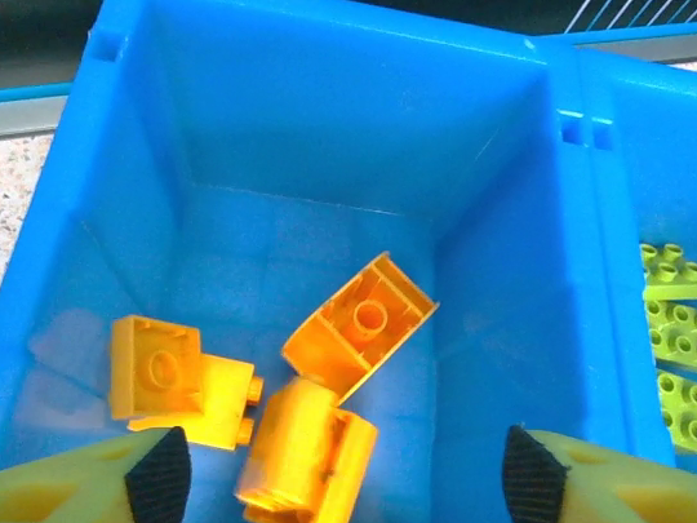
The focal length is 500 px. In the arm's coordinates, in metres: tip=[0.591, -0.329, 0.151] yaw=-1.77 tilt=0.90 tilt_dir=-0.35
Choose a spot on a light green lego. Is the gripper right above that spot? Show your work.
Light green lego: at (684, 399)
Spot straight below the gripper: (299, 471)
Offset right in the image ≈ 0.179 m
Offset up in the image ≈ 0.034 m
Image right, in the arm's axes = (cos(yaw), sin(yaw)) = (cos(-1.77), sin(-1.77)) = (-0.198, -0.980)
Image up, in the arm's axes = (-sin(yaw), cos(yaw)) = (0.980, -0.198)
Move = offset right * image right + offset up * image up = 0.179 * (-0.198, -0.980) + 0.034 * (0.980, -0.198) = (-0.002, -0.182) m
New position = tip + move = (0.591, -0.329) + (-0.002, -0.182) = (0.589, -0.511) m
Length of the move = sqrt((-0.002)^2 + (-0.182)^2) = 0.182 m
Lined up (within 0.02 m)? 0.182 >= 0.02, so no
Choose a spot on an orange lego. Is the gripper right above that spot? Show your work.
Orange lego: at (374, 313)
Spot straight below the gripper: (299, 471)
Offset right in the image ≈ 0.028 m
Offset up in the image ≈ 0.059 m
Image right, in the arm's axes = (cos(yaw), sin(yaw)) = (cos(-1.77), sin(-1.77)) = (-0.198, -0.980)
Image up, in the arm's axes = (-sin(yaw), cos(yaw)) = (0.980, -0.198)
Move = offset right * image right + offset up * image up = 0.028 * (-0.198, -0.980) + 0.059 * (0.980, -0.198) = (0.052, -0.039) m
New position = tip + move = (0.591, -0.329) + (0.052, -0.039) = (0.643, -0.368) m
Length of the move = sqrt(0.052^2 + (-0.039)^2) = 0.065 m
Lined up (within 0.02 m)? 0.065 >= 0.02, so no
